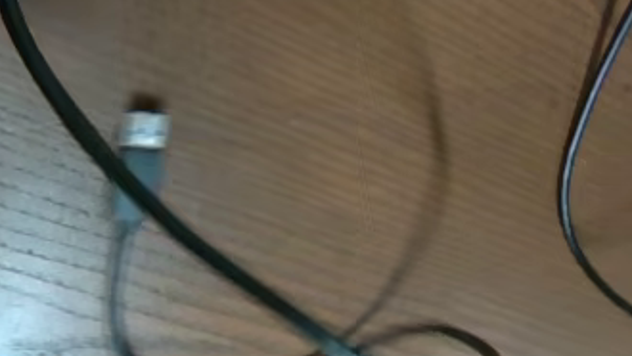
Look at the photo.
* **the spot at (284, 309) camera range:** 261 mm
* **closer one (the spot at (301, 190), the spot at (87, 8)):** the spot at (87, 8)
* **the spot at (378, 192) camera distance:** 257 mm
* **line length the spot at (225, 280) to the spot at (284, 309):** 32 mm
* **distance from camera to the spot at (177, 43):** 200 mm
* **sensor-to-spot at (506, 98) distance:** 264 mm
* **real distance the spot at (177, 43) to the spot at (378, 192):** 103 mm
* **distance from camera to the spot at (225, 280):** 243 mm
